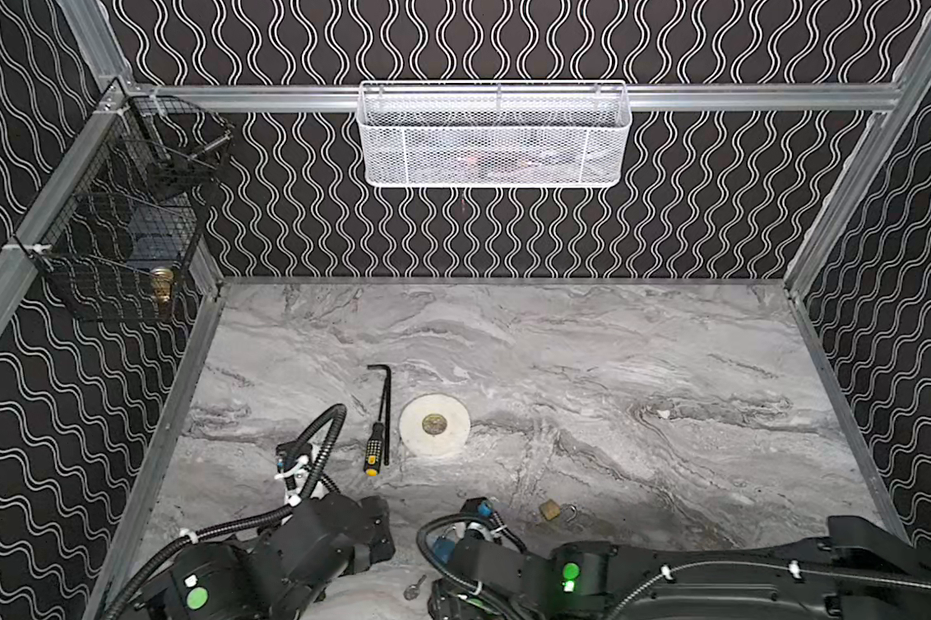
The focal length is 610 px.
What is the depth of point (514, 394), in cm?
105.8
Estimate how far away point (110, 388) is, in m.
0.924
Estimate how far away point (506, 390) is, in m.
1.063
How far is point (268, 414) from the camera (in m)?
1.038
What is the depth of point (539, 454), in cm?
98.8
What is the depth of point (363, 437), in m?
1.002
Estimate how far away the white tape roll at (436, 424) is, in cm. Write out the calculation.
True size ~ 10.9 cm
Endpoints: (413, 446), (458, 401)
Size in the image = sqrt((458 - 413)**2 + (446 - 401)**2) = 64 px
Depth = focal length * true size / size in the image = 610 * 10.9 / 64 = 103.9 cm
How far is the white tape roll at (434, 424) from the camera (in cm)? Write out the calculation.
True size ~ 11.4 cm
Endpoints: (411, 401), (458, 448)
Size in the image = sqrt((458 - 411)**2 + (448 - 401)**2) = 66 px
Depth = focal length * true size / size in the image = 610 * 11.4 / 66 = 105.4 cm
